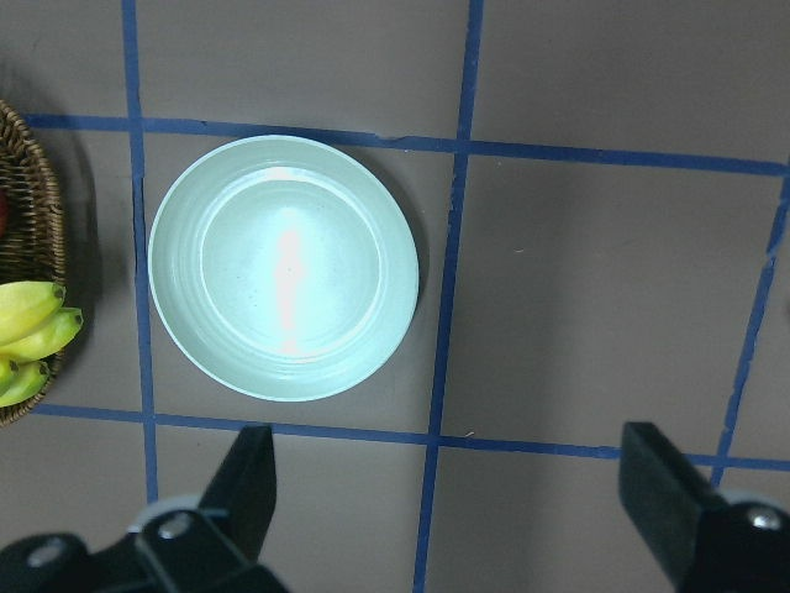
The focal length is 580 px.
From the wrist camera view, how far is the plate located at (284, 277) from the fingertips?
29.8 cm
